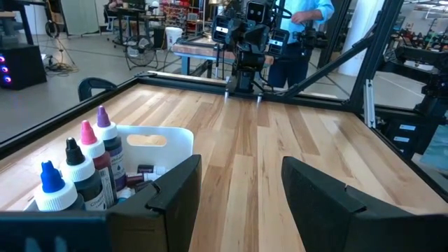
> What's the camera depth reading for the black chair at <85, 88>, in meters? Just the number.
0.621
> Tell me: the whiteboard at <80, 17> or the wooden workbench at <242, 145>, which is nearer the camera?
wooden workbench
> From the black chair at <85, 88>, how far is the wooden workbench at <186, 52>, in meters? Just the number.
1.283
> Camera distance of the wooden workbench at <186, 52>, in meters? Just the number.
1.802
